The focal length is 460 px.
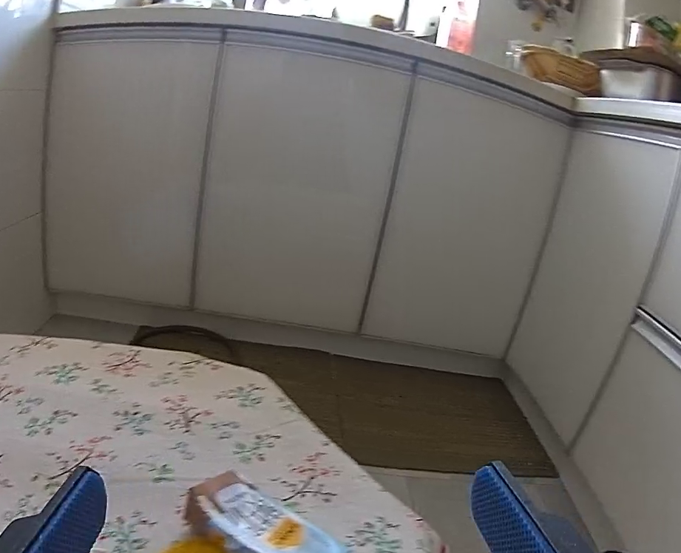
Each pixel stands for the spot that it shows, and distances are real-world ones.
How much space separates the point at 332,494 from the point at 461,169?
0.794m

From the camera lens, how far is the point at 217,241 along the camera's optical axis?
991 mm

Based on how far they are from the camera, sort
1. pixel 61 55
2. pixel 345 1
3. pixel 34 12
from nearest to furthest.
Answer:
pixel 34 12, pixel 61 55, pixel 345 1

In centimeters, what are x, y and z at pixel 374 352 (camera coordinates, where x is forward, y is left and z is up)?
(112.8, -8.6, -18.7)

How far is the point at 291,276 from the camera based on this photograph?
1.035 meters

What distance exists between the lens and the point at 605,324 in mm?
769

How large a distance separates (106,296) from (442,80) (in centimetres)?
93.0

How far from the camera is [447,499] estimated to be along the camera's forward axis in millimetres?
732

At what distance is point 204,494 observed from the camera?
286mm

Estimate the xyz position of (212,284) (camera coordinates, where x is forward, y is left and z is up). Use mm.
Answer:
(1026, 294, -14)

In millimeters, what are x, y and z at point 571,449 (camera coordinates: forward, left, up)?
(776, -471, -321)

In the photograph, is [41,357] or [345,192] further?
[345,192]

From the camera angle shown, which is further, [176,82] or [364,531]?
[176,82]

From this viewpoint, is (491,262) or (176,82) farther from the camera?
(491,262)

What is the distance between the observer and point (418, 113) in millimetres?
929

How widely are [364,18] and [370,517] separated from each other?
128.7 cm

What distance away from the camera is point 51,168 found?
895mm

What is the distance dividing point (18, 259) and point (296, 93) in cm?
71.6

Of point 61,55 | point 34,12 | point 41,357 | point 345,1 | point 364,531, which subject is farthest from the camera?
point 345,1

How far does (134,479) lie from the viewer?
0.321 meters

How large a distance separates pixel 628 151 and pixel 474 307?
535 mm

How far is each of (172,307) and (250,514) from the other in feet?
2.720

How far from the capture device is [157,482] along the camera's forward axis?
0.326 m
